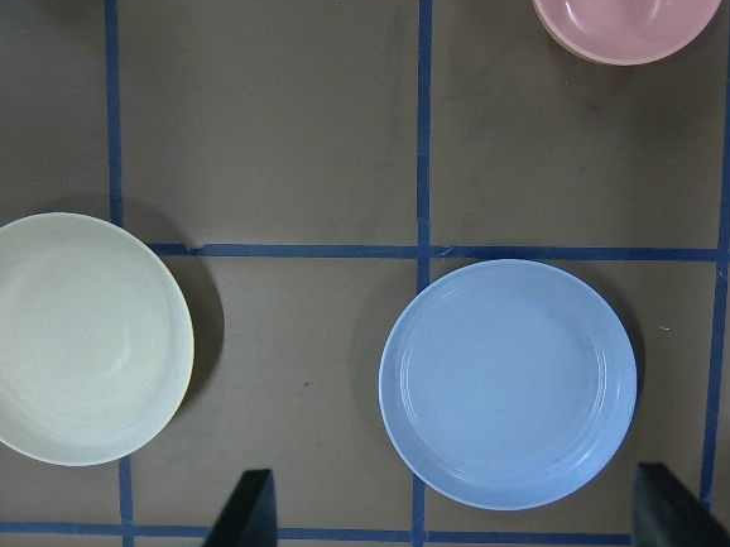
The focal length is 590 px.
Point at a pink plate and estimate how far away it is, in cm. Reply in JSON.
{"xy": [615, 14], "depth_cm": 44.6}
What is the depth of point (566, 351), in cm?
47.5
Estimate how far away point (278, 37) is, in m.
0.457
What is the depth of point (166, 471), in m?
0.493
